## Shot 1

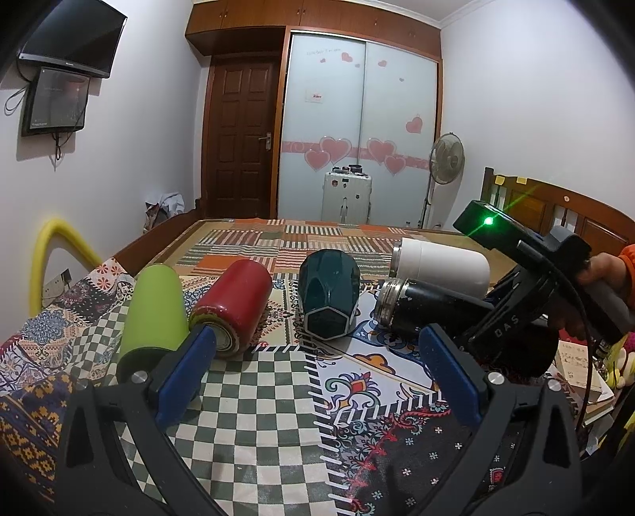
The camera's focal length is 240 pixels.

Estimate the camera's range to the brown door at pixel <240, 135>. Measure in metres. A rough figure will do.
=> 2.4 m
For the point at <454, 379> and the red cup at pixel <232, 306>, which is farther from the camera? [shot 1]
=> the red cup at pixel <232, 306>
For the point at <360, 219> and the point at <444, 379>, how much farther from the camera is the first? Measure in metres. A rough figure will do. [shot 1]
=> 1.8 m
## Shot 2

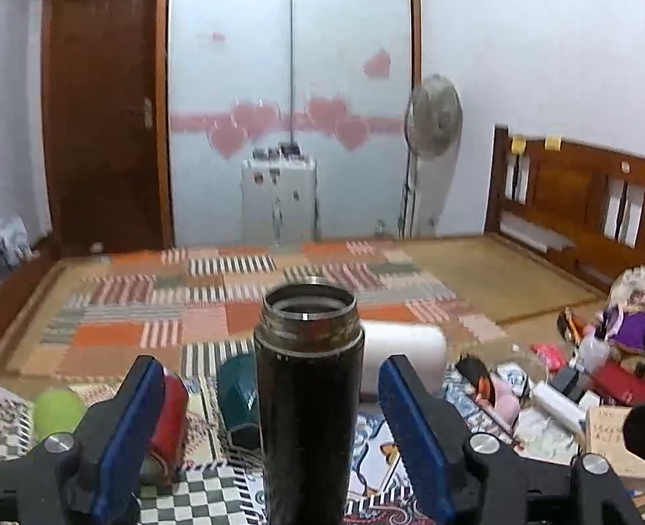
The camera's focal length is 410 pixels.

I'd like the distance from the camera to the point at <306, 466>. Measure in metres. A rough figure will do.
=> 0.2 m
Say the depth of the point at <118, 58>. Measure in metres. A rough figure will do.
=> 2.3 m
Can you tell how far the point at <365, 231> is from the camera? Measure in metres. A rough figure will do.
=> 2.6 m
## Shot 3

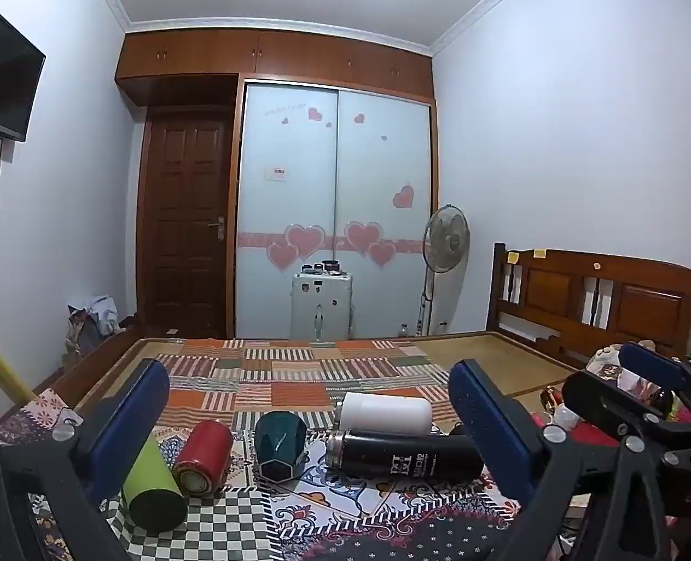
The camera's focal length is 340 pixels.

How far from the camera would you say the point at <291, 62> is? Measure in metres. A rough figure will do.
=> 2.1 m
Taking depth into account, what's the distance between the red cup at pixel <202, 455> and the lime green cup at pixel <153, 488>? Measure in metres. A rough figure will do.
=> 0.1 m
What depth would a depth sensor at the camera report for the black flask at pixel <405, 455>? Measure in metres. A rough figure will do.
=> 0.4 m
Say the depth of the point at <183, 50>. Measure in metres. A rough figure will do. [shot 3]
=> 1.9 m
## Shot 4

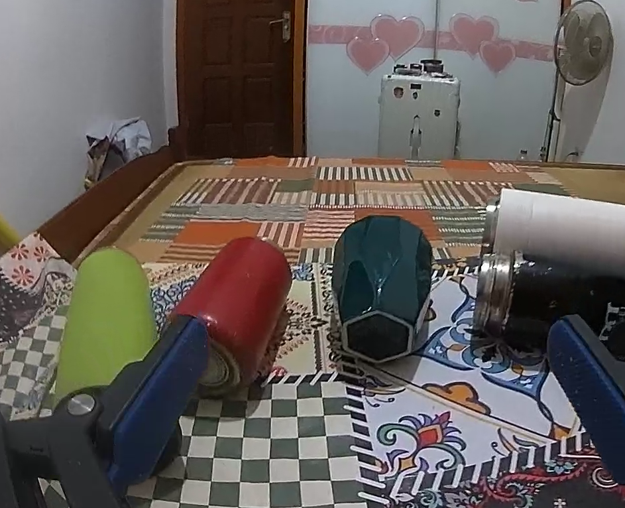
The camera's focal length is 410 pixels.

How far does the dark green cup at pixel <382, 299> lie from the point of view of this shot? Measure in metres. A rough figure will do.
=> 0.2 m
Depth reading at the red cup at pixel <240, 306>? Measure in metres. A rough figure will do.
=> 0.2 m
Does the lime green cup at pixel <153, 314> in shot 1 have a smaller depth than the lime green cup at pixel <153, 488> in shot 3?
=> yes
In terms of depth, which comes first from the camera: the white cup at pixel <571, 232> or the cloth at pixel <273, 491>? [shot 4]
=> the cloth
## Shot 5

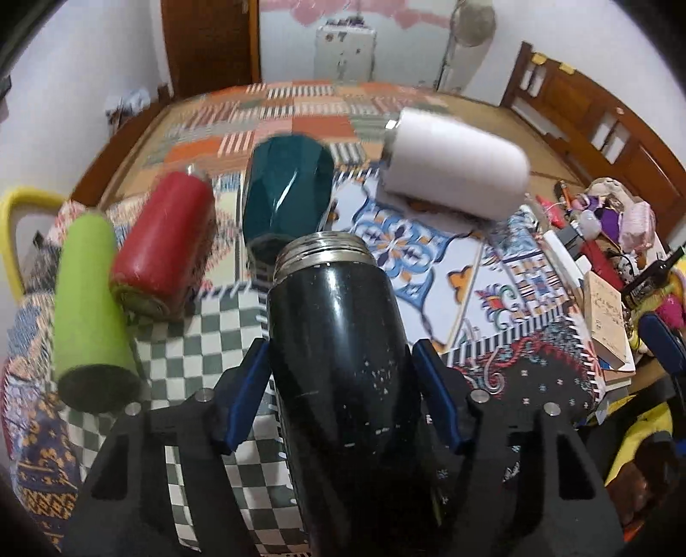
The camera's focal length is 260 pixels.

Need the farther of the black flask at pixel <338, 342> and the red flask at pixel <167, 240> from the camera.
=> the red flask
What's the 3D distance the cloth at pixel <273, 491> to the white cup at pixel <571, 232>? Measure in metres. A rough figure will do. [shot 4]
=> 0.3 m
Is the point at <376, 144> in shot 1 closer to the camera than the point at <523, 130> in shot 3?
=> no
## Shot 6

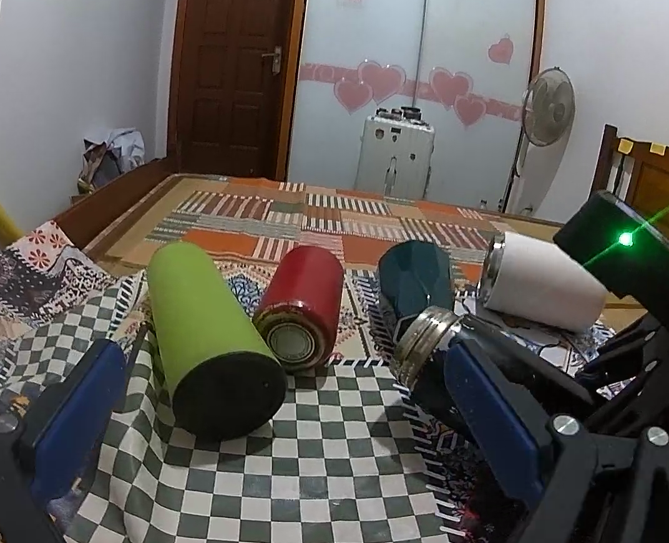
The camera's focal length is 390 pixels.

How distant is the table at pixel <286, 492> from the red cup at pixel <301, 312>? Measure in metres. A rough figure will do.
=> 0.1 m
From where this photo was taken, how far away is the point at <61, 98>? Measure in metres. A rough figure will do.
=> 1.3 m
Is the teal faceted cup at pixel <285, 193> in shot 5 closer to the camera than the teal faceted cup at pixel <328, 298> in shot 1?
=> yes
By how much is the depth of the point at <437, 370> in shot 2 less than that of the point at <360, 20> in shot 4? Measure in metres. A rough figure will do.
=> 1.4 m
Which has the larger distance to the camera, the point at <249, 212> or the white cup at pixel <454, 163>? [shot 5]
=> the white cup at pixel <454, 163>
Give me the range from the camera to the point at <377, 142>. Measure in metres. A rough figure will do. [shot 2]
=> 2.4 m
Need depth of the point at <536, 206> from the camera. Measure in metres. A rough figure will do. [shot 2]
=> 1.6 m
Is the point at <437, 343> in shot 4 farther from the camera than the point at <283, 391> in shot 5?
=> yes
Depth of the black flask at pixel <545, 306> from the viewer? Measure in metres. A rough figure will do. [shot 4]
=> 0.2 m
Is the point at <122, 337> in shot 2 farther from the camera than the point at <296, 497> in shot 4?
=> yes
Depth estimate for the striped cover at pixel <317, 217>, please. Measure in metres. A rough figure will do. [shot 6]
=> 1.1 m
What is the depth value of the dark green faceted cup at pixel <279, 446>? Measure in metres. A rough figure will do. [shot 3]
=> 0.4 m
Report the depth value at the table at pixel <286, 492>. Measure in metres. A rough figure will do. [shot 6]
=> 0.2 m
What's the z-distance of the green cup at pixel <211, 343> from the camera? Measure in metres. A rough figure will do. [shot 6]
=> 0.2 m
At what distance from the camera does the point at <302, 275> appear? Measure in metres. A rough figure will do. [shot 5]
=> 0.1 m
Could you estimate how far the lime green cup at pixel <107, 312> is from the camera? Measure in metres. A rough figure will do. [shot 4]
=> 0.2 m
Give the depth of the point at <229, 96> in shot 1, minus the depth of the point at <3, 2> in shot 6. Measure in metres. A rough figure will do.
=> 1.5 m
